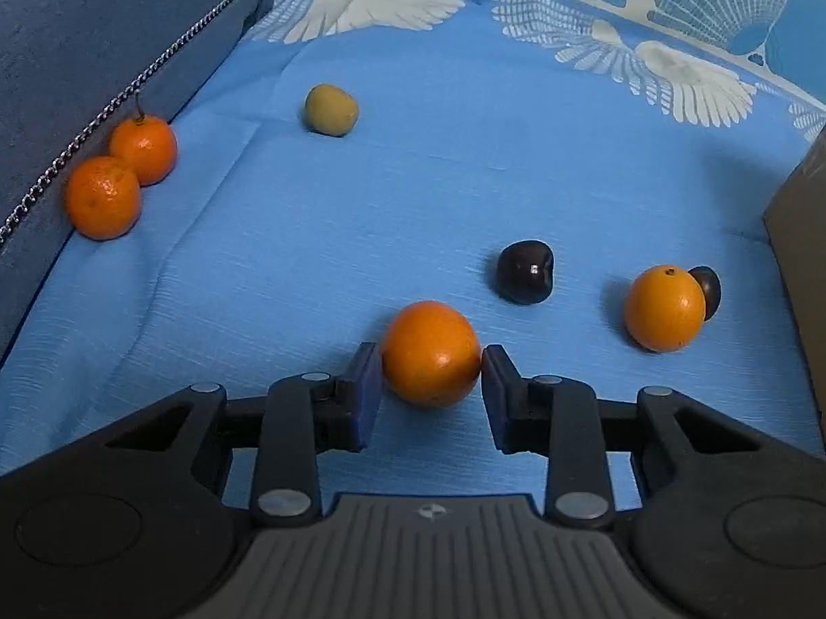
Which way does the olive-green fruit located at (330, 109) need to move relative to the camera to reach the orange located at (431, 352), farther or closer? closer
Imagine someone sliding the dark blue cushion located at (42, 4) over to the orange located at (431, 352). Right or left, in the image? right
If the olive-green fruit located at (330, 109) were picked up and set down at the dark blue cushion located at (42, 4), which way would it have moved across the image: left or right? left
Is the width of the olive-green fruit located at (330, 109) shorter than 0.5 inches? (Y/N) N
